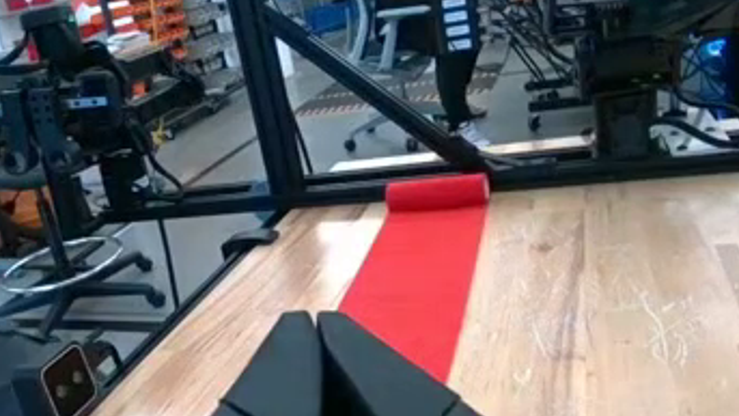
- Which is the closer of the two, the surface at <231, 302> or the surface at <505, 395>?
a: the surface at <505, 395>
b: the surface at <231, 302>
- a
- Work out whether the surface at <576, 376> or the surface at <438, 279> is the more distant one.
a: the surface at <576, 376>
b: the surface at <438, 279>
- b
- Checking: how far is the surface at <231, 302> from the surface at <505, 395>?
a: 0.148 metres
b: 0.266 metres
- b
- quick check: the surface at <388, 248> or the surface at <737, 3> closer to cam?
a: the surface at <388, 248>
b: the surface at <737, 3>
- b
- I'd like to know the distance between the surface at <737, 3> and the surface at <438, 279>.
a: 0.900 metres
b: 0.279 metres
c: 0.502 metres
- b
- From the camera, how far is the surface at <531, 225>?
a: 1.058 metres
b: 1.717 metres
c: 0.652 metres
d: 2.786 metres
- c
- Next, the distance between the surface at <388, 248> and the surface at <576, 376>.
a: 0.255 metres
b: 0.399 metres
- a
